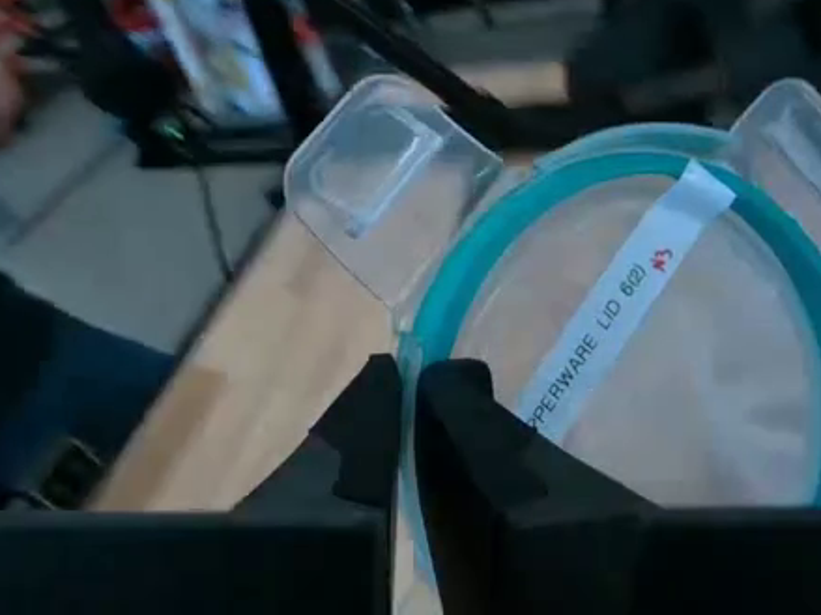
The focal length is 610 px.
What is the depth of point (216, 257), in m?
0.62
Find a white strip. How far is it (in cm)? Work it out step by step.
Location: (575, 365)
Endpoints: (597, 282), (642, 315)
Span in the image = √((642 − 597)² + (315 − 282)²) = 56 px
Actual span ≈ 1.1 cm
Depth = focal length × actual span / span in the image = 610 × 1.1 / 56 = 12.0 cm
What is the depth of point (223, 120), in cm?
80.5
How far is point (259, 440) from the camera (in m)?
0.43
